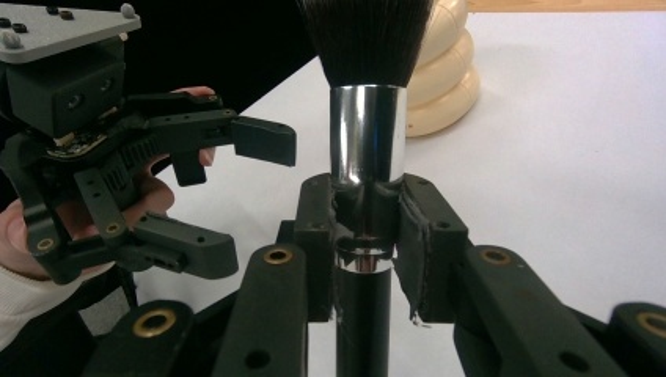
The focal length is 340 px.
Question: How wide do my fingers need to spread to hold the silver ferrule near x=368, y=106? (in cm)
Answer: Looks like 1.9 centimetres.

